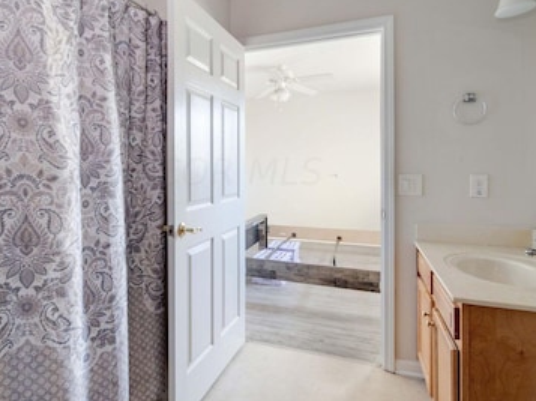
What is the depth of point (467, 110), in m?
1.84
